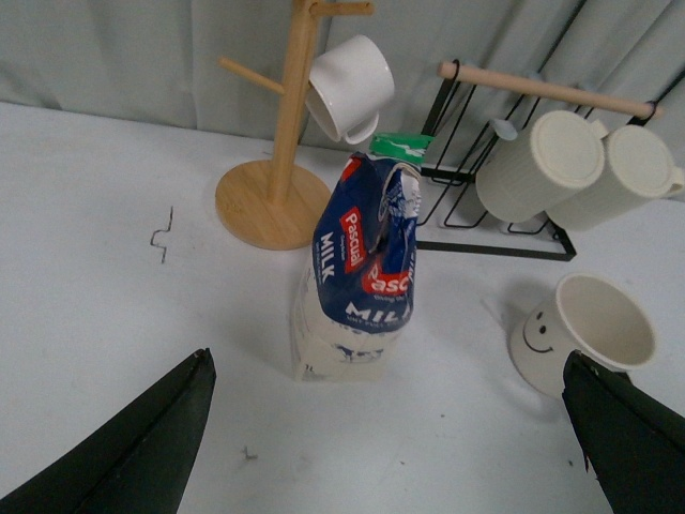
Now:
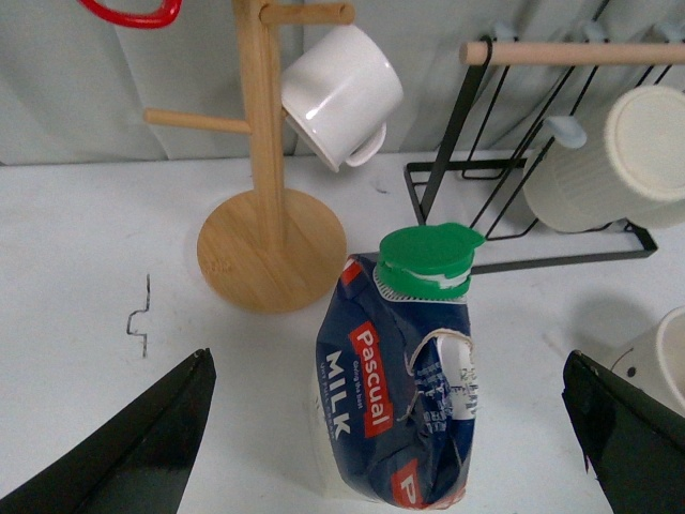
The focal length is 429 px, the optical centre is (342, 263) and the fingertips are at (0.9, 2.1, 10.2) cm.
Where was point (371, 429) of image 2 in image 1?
[349, 268]
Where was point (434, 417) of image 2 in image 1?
[395, 211]
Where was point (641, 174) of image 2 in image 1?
[554, 166]
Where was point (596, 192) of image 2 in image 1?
[524, 180]
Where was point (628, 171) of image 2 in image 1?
[545, 163]
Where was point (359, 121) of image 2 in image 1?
[361, 103]
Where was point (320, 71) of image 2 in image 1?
[340, 61]
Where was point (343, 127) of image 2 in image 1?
[349, 105]
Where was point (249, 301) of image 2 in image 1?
[253, 235]
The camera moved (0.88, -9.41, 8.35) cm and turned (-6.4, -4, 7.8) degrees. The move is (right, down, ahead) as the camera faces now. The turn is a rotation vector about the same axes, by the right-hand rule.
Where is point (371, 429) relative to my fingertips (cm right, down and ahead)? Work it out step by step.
Match in image 1: (349, 268)
Lens distortion: small
Corrected for the turn = (349, 268) rotated by (6.4, 4, -7.8) degrees = (376, 217)
Shift in y = 217 − 429 = -212 px
Pixels from centre = 217 − 263 = -46 px
Depth = (focal length × move down − pixels from centre × move ahead) ÷ shift = (429 × (-9.41) − (-46) × 8.35) ÷ (-212) = (-4036.89 − (-384.1)) ÷ (-212) = -3652.79 ÷ (-212) = 17.2 cm
Right of the camera = (x − centre x) × depth ÷ focal length = (371 − 342) × 17.2 ÷ 429 = 1.2 cm
Down from the camera = (y − centre y) × depth ÷ focal length = (429 − 263) × 17.2 ÷ 429 = 6.7 cm
From the fingertips = (right, down, depth) − fingertips = (1.2, 6.7, 17.2) − (0.9, 2.1, 10.2) = (0.3, 4.6, 7.0) cm
Between the fingers? no
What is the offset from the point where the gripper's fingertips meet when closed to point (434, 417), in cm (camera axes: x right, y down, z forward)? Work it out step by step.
Match in image 1: (395, 211)
Lens distortion: small
Corrected for the turn = (395, 211) rotated by (6.4, 4, -7.8) degrees = (416, 152)
Shift in y = 152 − 417 = -265 px
Pixels from centre = 152 − 263 = -111 px
Depth = (focal length × move down − pixels from centre × move ahead) ÷ shift = (429 × (-9.41) − (-111) × 8.35) ÷ (-265) = (-4036.89 − (-926.85)) ÷ (-265) = -3110.04 ÷ (-265) = 11.7 cm
Right of the camera = (x − centre x) × depth ÷ focal length = (434 − 342) × 11.7 ÷ 429 = 2.5 cm
Down from the camera = (y − centre y) × depth ÷ focal length = (417 − 263) × 11.7 ÷ 429 = 4.2 cm
From the fingertips = (right, down, depth) − fingertips = (2.5, 4.2, 11.7) − (0.9, 2.1, 10.2) = (1.6, 2.1, 1.5) cm
Between the fingers? no
